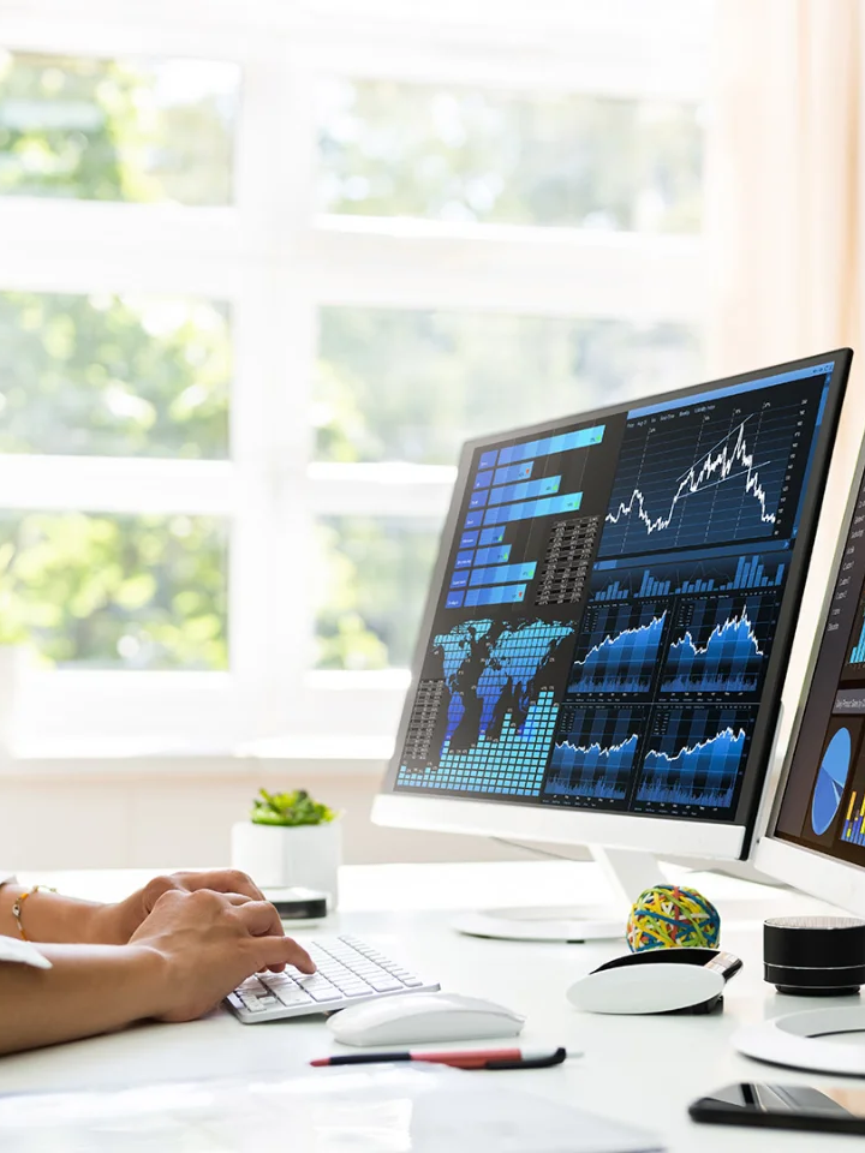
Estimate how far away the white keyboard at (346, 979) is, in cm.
113.9
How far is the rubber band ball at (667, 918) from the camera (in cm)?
128.7
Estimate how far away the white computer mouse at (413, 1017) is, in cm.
98.5
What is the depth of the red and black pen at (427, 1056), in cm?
92.7
